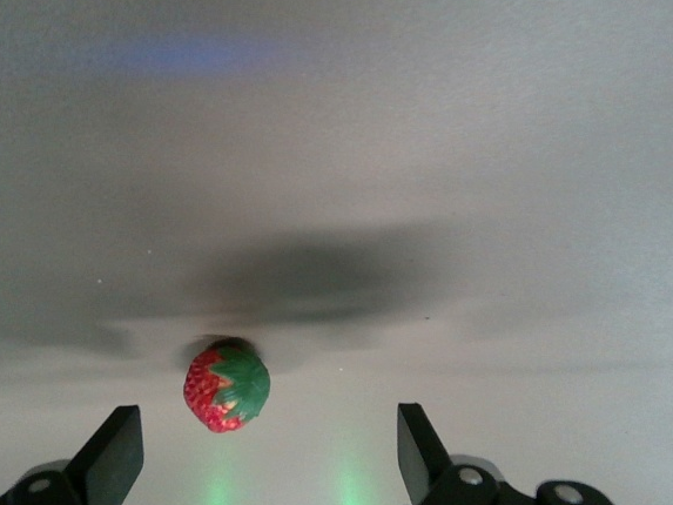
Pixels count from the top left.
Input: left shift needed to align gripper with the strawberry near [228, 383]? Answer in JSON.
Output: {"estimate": true}
